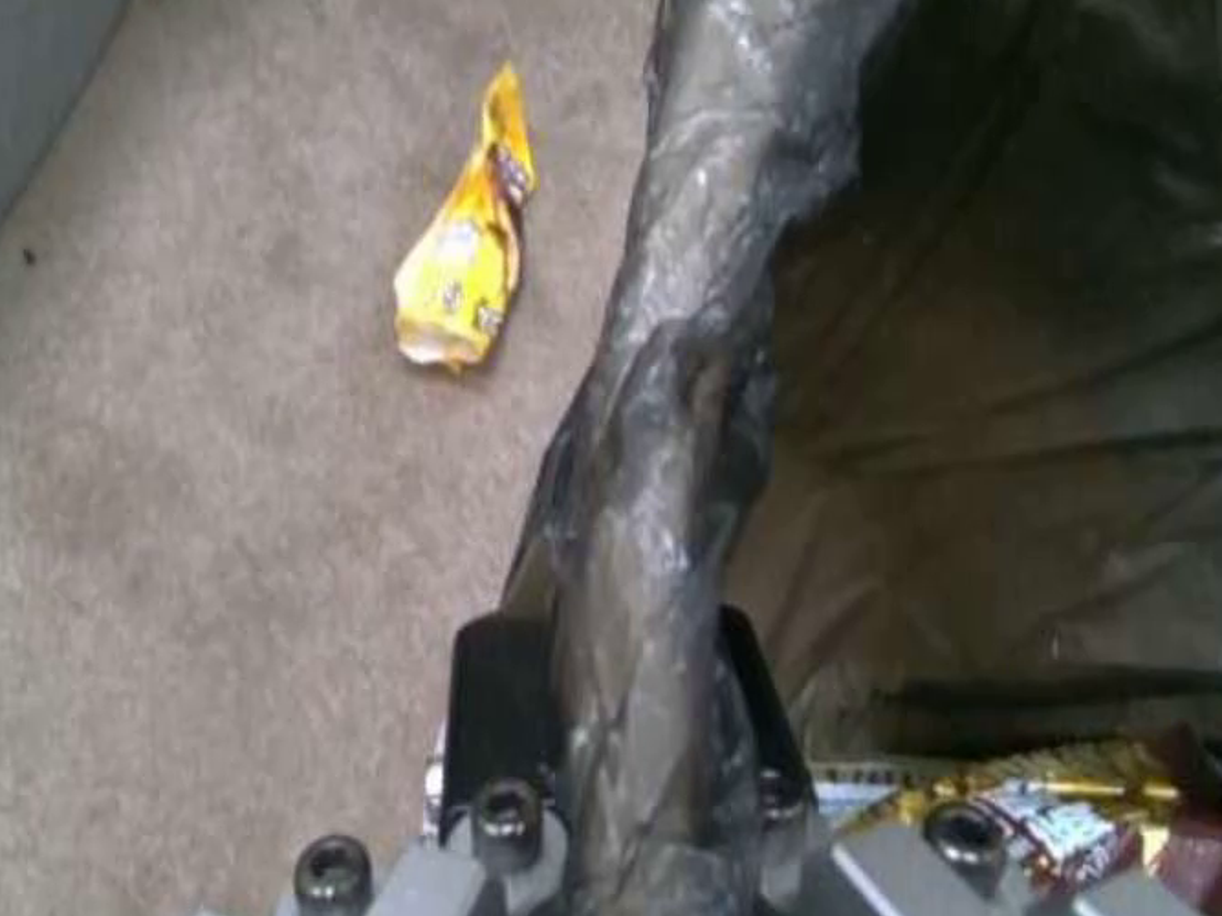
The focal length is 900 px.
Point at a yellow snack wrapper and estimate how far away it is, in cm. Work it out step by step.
Position in the image: (458, 270)
Edge pixels: (418, 361), (527, 139)
Span in the image = √((527 - 418)² + (361 - 139)²) = 247 px
Physical span ≈ 17.7 cm
Distance from the camera = focal length × physical span / span in the image = 900 × 17.7 / 247 = 64.5 cm
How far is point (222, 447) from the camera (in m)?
0.568
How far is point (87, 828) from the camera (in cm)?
45.5
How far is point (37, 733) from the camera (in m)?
0.474
